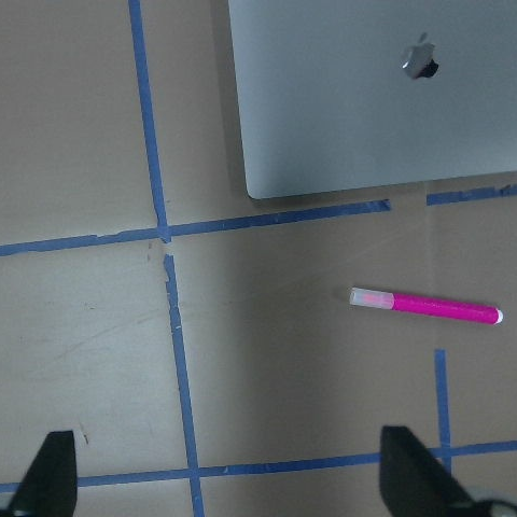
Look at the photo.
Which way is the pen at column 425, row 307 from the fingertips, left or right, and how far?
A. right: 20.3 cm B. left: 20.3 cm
A

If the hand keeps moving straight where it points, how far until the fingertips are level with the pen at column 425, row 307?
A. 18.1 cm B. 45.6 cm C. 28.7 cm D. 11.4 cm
C

